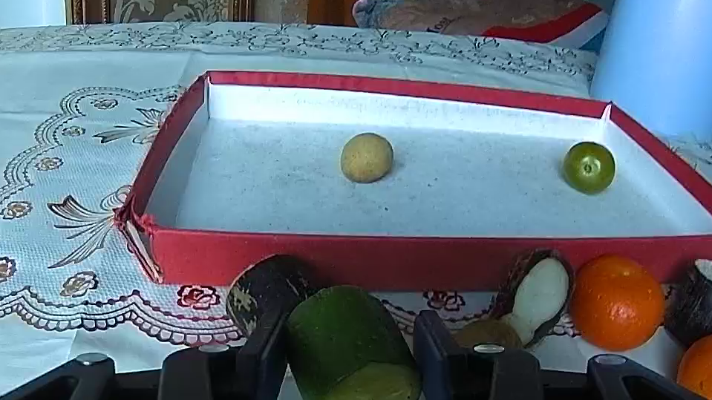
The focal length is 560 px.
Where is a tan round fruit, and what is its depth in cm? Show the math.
Pixel: (366, 159)
Edge pixels: (341, 158), (392, 158)
Span in the image = 392 - 341 = 51 px
Physical span ~ 2.9 cm
Depth = focal length * physical span / span in the image = 560 * 2.9 / 51 = 31.8 cm
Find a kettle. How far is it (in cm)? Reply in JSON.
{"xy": [672, 51], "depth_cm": 45.0}
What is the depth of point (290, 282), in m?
0.19
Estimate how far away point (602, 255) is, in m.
0.23
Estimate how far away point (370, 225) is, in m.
0.28
